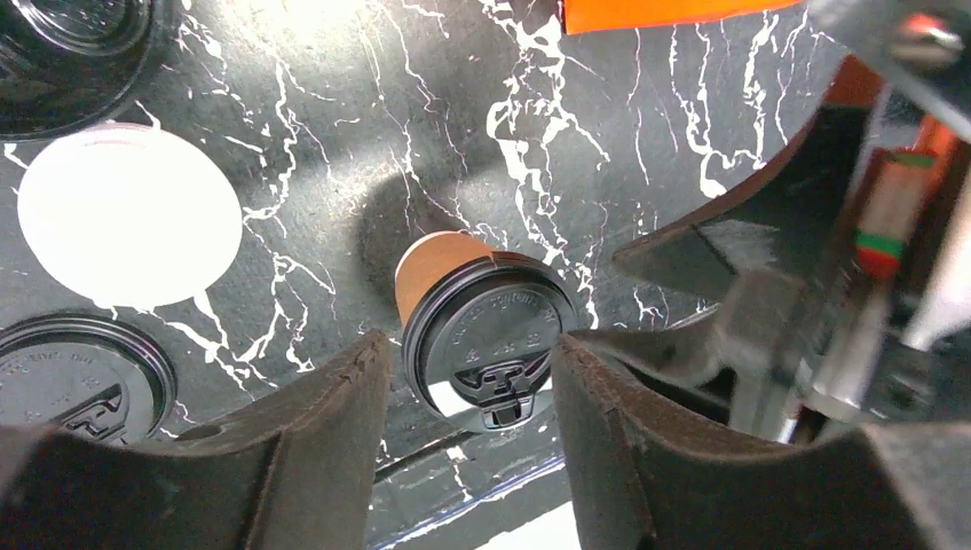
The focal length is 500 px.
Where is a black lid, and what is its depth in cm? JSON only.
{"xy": [490, 320], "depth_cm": 22.0}
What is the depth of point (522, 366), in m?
0.24
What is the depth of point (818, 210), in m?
0.14
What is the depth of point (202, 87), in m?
0.23
